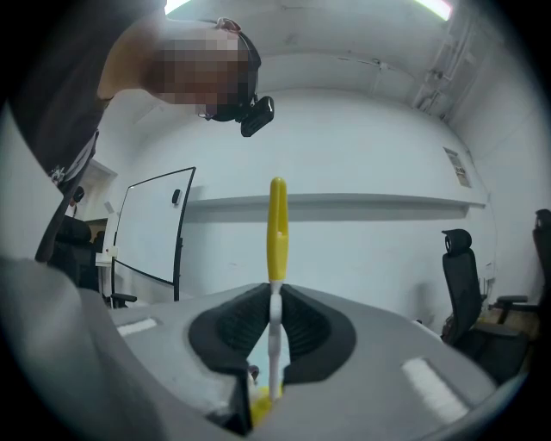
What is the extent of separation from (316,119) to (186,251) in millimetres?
1857

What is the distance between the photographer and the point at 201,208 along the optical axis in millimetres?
1178

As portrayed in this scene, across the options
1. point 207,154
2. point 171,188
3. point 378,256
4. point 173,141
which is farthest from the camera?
point 173,141

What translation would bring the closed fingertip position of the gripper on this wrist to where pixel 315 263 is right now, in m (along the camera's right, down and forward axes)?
(0.291, 0.285, 0.801)

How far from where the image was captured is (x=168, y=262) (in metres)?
0.765

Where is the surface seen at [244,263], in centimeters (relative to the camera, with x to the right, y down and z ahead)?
(-26.2, 37.0, 97.9)

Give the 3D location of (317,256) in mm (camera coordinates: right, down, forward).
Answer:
(299, 290, 921)

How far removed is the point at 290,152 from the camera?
40.54 inches

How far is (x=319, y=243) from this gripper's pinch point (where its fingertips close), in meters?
0.914

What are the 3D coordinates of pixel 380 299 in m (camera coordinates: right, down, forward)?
(0.811, 0.640, 0.749)

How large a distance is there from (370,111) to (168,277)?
2.603m

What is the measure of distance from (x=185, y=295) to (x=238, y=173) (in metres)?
1.257

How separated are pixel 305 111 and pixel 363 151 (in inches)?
30.22

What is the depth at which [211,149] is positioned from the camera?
3.909ft

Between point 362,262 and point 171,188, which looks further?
point 171,188

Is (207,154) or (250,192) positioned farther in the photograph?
(207,154)

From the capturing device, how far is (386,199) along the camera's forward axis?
89.5 centimetres

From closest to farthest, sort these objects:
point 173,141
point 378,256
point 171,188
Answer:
1. point 378,256
2. point 171,188
3. point 173,141

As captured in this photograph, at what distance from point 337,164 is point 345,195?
26.4 centimetres

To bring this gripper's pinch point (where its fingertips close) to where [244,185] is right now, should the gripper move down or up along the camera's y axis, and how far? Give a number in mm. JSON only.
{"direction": "up", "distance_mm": 305}

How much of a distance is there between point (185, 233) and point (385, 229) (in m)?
1.840

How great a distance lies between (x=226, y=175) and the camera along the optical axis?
1.053 meters

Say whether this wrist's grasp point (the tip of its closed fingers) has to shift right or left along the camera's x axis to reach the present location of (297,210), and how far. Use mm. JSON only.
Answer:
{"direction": "right", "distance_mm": 172}

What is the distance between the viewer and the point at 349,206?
3.258 feet

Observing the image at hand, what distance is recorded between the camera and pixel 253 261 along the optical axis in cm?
97.5

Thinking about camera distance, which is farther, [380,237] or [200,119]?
[200,119]

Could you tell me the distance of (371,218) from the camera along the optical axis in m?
0.941
